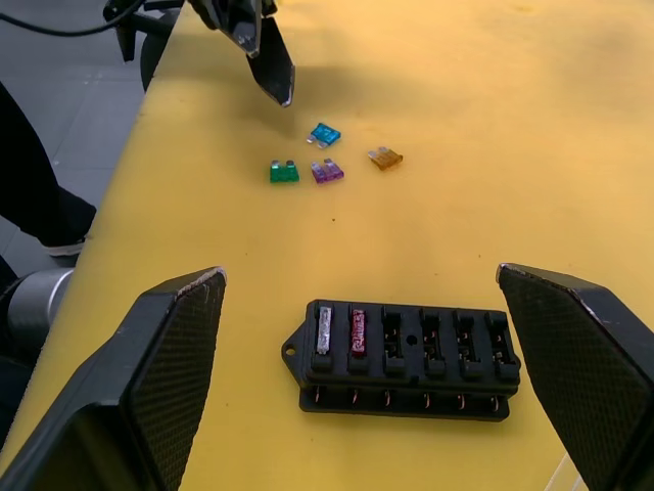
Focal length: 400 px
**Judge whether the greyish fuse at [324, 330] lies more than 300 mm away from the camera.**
No

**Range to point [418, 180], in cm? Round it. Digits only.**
29

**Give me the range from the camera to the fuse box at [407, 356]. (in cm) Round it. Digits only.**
19

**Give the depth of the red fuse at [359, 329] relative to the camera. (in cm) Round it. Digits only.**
18

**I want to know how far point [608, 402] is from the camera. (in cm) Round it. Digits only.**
6

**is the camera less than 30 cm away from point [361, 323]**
Yes

